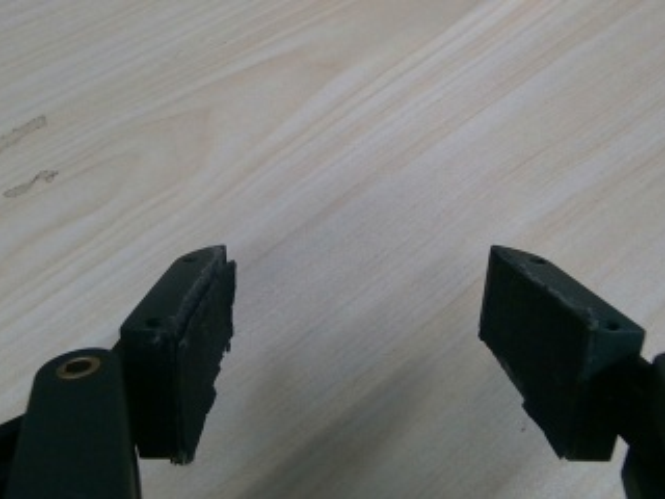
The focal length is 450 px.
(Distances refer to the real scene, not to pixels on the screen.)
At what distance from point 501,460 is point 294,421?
5.4 centimetres

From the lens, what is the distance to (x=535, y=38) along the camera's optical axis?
18.1cm

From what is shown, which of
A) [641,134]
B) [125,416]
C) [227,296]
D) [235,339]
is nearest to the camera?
[125,416]

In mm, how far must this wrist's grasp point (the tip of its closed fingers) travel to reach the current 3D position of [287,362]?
33

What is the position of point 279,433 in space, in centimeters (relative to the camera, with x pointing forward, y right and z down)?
(11.8, -1.4, 4.8)

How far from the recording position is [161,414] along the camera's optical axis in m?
0.069

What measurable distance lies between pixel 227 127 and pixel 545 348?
0.128 m

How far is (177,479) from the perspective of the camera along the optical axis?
0.371 ft

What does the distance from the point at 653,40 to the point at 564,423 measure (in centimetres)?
17.7

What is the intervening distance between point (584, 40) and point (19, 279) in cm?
22.2

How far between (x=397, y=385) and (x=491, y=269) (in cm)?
4.5

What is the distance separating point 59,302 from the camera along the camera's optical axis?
0.437 ft

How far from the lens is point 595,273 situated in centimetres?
13.8

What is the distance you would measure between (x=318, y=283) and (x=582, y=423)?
79mm

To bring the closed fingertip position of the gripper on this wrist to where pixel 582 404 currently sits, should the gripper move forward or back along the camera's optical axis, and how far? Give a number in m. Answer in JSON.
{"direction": "back", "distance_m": 0.042}

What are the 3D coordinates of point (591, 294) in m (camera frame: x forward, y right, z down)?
(0.078, 0.044, 0.008)

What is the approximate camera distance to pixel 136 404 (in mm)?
69

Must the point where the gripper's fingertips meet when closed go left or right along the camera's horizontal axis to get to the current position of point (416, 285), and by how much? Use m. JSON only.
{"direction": "right", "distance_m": 0.019}

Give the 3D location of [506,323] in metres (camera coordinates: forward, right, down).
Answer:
(0.091, 0.035, 0.015)

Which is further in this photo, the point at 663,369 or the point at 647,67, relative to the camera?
the point at 647,67

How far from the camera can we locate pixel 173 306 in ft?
0.245

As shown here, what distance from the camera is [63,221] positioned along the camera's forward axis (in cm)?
14.6

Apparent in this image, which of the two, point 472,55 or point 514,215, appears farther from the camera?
point 472,55

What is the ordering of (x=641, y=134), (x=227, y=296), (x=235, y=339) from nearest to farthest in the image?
1. (x=227, y=296)
2. (x=235, y=339)
3. (x=641, y=134)

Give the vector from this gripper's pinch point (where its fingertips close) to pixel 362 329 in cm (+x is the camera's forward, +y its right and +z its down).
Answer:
(1.7, 0.3, 1.6)

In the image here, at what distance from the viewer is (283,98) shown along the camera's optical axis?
16.8 centimetres
